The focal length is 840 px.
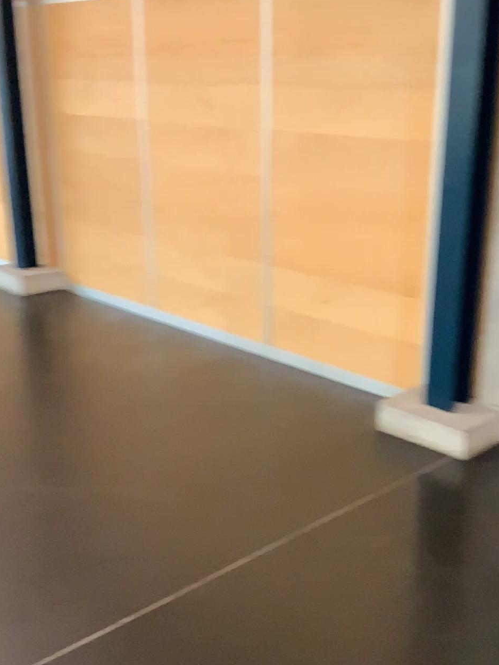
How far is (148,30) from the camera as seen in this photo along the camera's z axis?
5.10m

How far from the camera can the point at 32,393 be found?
4490mm

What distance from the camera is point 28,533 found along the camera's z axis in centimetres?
312

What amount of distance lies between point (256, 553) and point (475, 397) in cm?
143

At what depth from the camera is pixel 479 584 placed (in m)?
2.74

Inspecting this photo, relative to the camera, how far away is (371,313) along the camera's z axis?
4.42 metres

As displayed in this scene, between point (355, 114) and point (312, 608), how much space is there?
2.57 meters

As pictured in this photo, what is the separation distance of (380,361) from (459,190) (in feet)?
3.81

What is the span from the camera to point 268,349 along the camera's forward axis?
4951 mm

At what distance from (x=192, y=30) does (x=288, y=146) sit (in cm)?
89

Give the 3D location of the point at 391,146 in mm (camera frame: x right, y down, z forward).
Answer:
(693, -905, 4124)

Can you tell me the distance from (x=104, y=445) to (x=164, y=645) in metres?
1.51

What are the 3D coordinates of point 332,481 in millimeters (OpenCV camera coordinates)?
(345, 625, 3499)

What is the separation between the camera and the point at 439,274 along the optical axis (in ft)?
12.1

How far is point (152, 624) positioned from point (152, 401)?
189cm

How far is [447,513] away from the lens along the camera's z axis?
3.22 metres

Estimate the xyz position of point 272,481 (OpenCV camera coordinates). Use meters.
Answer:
(0.09, 0.62, 3.50)

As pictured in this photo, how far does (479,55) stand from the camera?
11.4 feet
